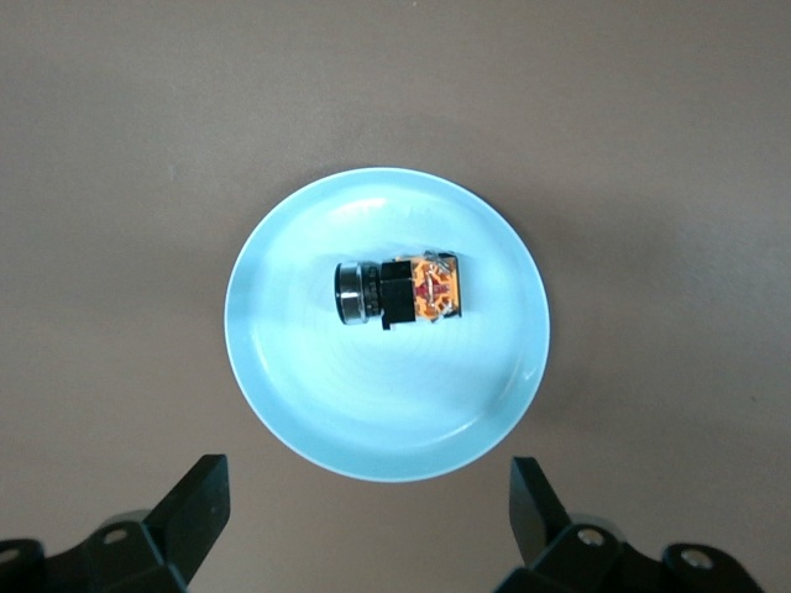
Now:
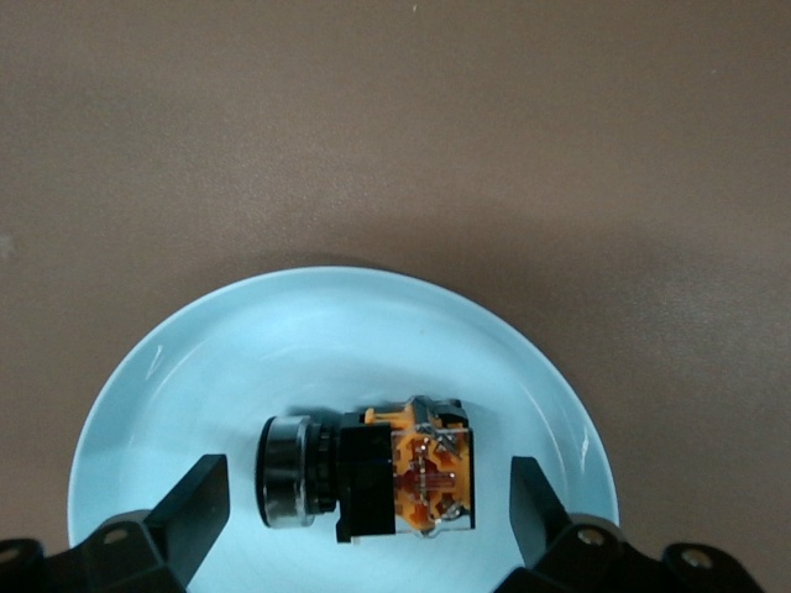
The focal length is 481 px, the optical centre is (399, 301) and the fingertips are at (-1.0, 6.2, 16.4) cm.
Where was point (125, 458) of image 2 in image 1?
[253, 298]
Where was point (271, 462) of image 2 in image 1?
[343, 286]
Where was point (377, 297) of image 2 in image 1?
[400, 187]
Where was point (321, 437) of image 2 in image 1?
[370, 271]
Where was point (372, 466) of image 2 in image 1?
[400, 282]
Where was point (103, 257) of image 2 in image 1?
[229, 174]
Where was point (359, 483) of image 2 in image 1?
[393, 293]
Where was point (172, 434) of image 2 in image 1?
[279, 282]
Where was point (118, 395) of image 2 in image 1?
[248, 258]
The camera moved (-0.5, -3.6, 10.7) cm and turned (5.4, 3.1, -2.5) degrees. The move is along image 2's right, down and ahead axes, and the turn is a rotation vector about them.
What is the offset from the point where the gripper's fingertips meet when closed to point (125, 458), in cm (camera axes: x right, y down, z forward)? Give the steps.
Match in image 1: (253, 298)
Lens distortion: small
With the camera's turn undone = (253, 298) rotated by (-5.4, -3.1, 2.5) degrees = (223, 337)
Parallax in y = 337 - 458 = -121 px
Pixels from centre = 337 - 301 = 36 px
Depth = (focal length · move down - pixels from centre · move ahead) / parallax = (481 · (-3.6) - 36 · 10.7) / (-121) = (-1731.6 - 385.2) / (-121) = -2116.8 / (-121) = 17.5 cm
Right of the camera ≈ -10.1 cm
Down from the camera ≈ 5.8 cm
Offset = (right, down, depth) - fingertips = (-10.1, 5.8, 17.5) - (-1.0, 6.2, 16.4) = (-9.1, -0.4, 1.1) cm
Would closing now pinch that exact spot? no
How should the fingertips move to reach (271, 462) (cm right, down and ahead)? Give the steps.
Match in image 1: (343, 286)
Lens distortion: small
With the camera's turn undone = (343, 286) rotated by (-5.4, -3.1, 2.5) degrees = (316, 328)
Parallax in y = 328 - 462 = -134 px
Pixels from centre = 328 - 301 = 27 px
Depth = (focal length · move down - pixels from centre · move ahead) / parallax = (481 · (-3.6) - 27 · 10.7) / (-134) = (-1731.6 - 288.9) / (-134) = -2020.5 / (-134) = 15.1 cm
Right of the camera = (x - centre x) · depth / focal length = (271 - 399) · 15.1 / 481 = -4.0 cm
Down from the camera = (y - centre y) · depth / focal length = (462 - 301) · 15.1 / 481 = 5.1 cm
Offset = (right, down, depth) - fingertips = (-4.0, 5.1, 15.1) - (-1.0, 6.2, 16.4) = (-3.0, -1.1, -1.3) cm
Would closing now pinch that exact spot? maybe
